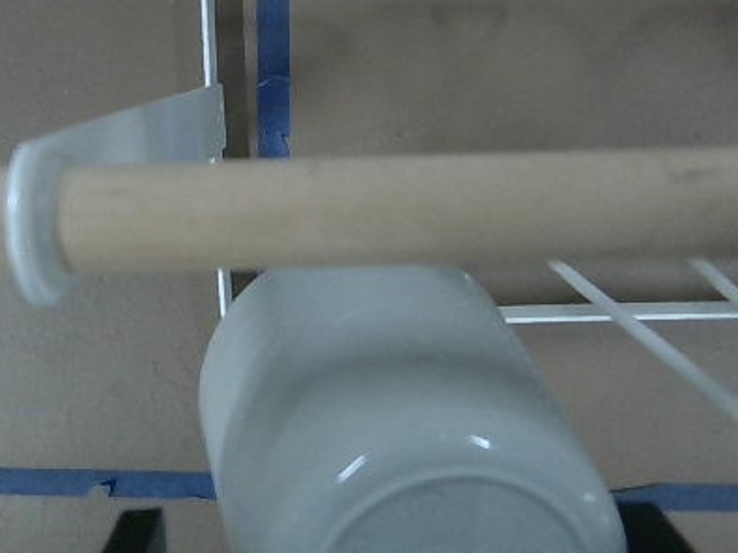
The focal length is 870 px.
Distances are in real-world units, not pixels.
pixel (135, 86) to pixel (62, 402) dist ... 10.9 centimetres.
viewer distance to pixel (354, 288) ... 16.2 centimetres.
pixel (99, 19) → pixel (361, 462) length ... 19.2 centimetres.
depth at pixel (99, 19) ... 26.1 centimetres.
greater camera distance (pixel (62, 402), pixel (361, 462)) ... Pixel (62, 402).
